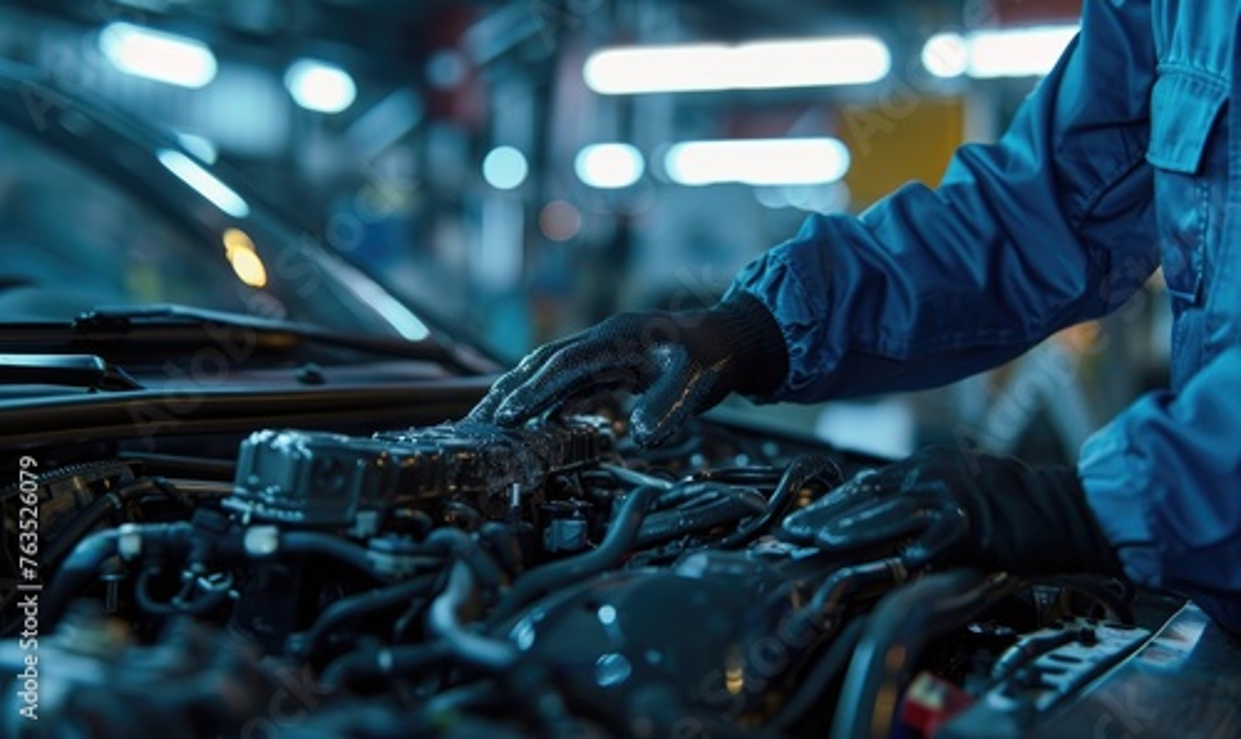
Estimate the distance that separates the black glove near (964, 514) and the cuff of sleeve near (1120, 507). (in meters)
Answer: 0.11 metres
